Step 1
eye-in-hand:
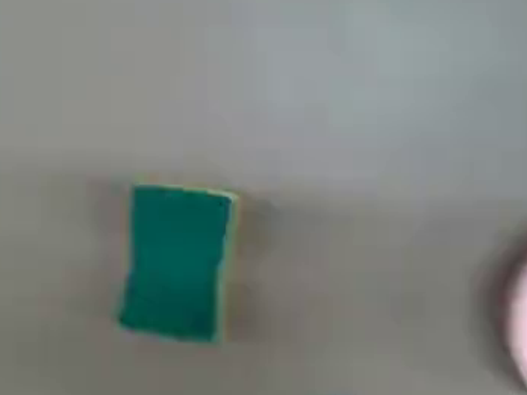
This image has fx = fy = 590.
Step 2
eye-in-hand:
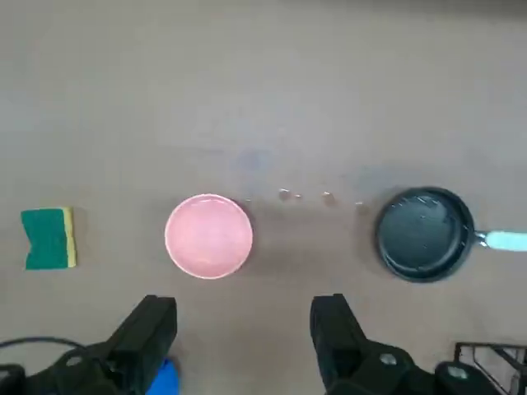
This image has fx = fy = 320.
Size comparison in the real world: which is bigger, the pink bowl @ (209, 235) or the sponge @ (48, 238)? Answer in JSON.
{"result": "pink bowl"}
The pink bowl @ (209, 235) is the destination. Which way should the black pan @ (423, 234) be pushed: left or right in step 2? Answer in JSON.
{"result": "left"}
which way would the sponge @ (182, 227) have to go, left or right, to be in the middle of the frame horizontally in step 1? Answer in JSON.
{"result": "right"}
